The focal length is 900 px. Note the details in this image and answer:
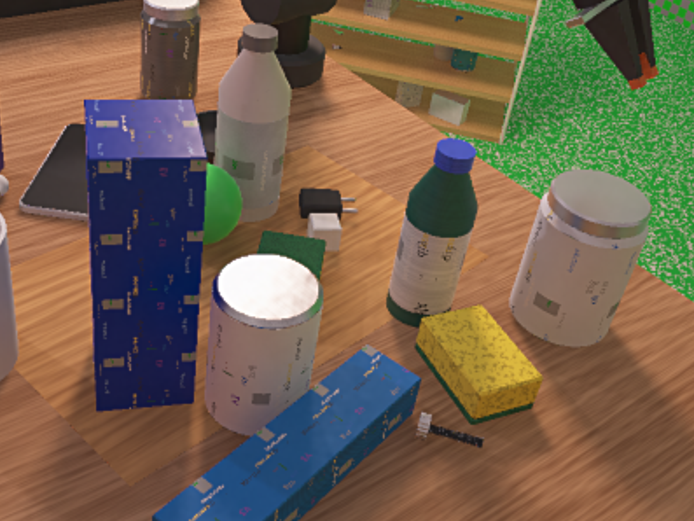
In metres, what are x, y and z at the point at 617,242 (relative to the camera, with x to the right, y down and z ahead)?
(0.206, -0.014, 0.689)

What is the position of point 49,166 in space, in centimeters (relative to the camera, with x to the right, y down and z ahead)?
(-28.1, -8.8, 84.5)

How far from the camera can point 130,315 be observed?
1.908ft

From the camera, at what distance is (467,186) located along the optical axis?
68.3 cm

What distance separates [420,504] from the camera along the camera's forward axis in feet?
1.989

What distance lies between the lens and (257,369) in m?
0.587

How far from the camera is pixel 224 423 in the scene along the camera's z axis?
0.626 meters

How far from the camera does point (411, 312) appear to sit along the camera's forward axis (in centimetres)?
74.0

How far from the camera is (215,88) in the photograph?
3.389 ft

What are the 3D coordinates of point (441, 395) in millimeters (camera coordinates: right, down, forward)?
(72, 103, 690)

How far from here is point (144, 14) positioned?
935 mm

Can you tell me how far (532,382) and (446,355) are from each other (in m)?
0.066

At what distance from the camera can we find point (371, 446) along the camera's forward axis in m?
0.629

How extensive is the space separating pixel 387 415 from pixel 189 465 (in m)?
0.138

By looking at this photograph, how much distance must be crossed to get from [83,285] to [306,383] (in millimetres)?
225
